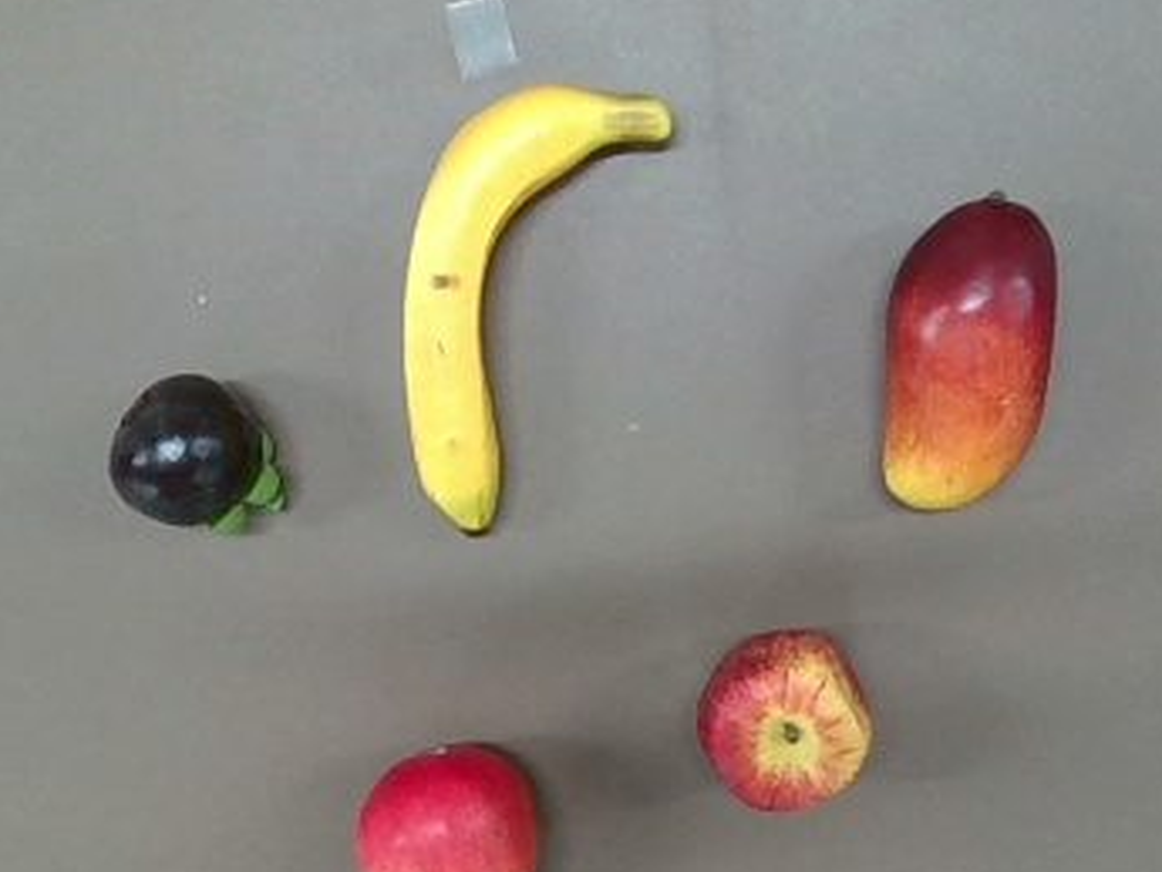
- If the small plain red fruit @ (x=449, y=816) tows the apple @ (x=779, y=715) behind it, which way is the pair heading in the image, left or right?
[A] right [B] left
- [B] left
- A guess about which side of the apple the banana is on turned out incorrect. Which side was guessed, left or right?
[A] right [B] left
- [A] right
